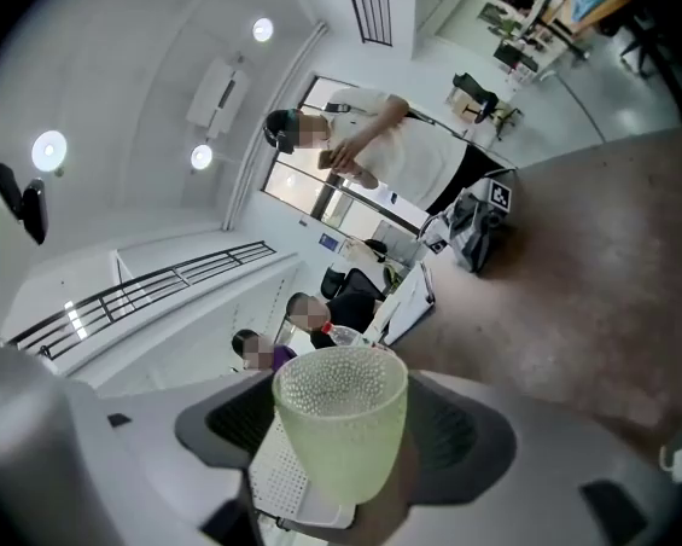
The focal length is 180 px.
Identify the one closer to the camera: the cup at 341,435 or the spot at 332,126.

the cup at 341,435

